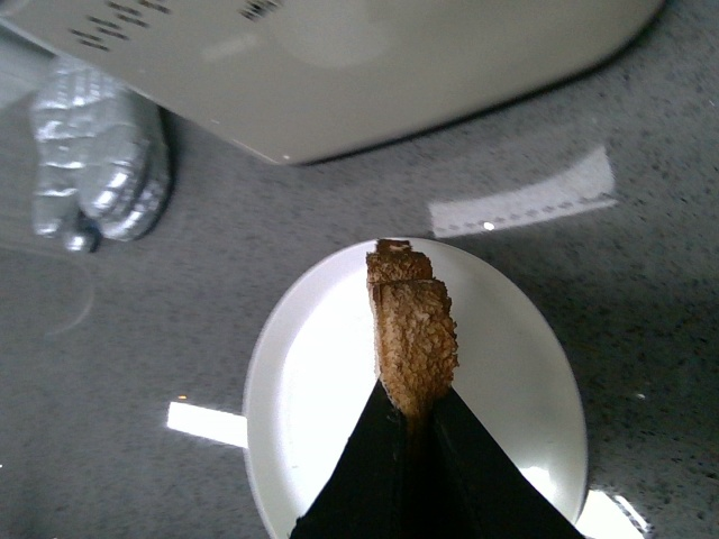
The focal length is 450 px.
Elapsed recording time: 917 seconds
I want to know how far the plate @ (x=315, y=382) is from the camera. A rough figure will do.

around 26 centimetres

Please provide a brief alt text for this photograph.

A dark gripper holds a brown, rough-textured item above a round dish.

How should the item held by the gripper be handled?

Gently, with a light grip to avoid crumbling

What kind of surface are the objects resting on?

A grey speckled surface

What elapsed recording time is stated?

917 seconds

